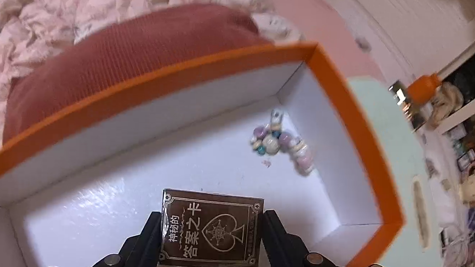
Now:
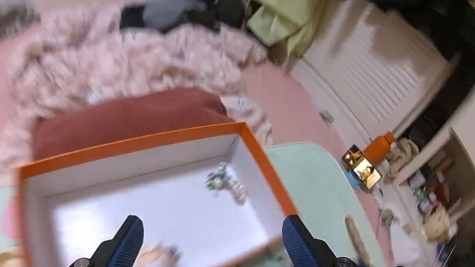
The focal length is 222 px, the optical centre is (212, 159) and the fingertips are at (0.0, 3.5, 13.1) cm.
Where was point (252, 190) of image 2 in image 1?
[322, 152]
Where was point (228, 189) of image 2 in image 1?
[286, 152]
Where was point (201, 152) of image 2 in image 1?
[237, 95]
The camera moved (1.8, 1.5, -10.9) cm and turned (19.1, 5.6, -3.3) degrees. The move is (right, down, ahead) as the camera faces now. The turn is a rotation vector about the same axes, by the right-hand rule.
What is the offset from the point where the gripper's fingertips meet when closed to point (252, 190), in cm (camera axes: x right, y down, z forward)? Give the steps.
Same point in image 1: (322, 152)
Lens distortion: too large to triangulate
Depth ~ 25.1 cm
Right of the camera = (x - centre x) * depth / focal length = (252 - 212) * 25.1 / 222 = 4.5 cm
Down from the camera = (y - centre y) * depth / focal length = (190 - 159) * 25.1 / 222 = 3.5 cm
Offset = (right, down, depth) - fingertips = (4.5, 3.5, 25.1) - (0.0, 3.5, 13.1) = (4.5, 0.0, 12.0) cm
Between the fingers? no
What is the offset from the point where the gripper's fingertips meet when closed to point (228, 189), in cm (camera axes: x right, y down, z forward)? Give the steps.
Same point in image 1: (286, 152)
Lens distortion: small
Corrected for the turn = (286, 152) rotated by (-19.1, -5.6, 3.3) degrees = (264, 231)
Disparity in y = 231 - 189 = 42 px
Pixels from centre = 231 - 159 = 72 px
Depth = (focal length * move down - pixels from centre * move ahead) / disparity = (222 * 1.5 - 72 * (-10.9)) / 42 = (333 - (-784.8)) / 42 = 1117.8 / 42 = 26.6 cm
Right of the camera = (x - centre x) * depth / focal length = (228 - 212) * 26.6 / 222 = 1.9 cm
Down from the camera = (y - centre y) * depth / focal length = (189 - 159) * 26.6 / 222 = 3.6 cm
Offset = (right, down, depth) - fingertips = (1.9, 3.6, 26.6) - (0.0, 3.5, 13.1) = (1.9, 0.1, 13.5) cm
Between the fingers? no
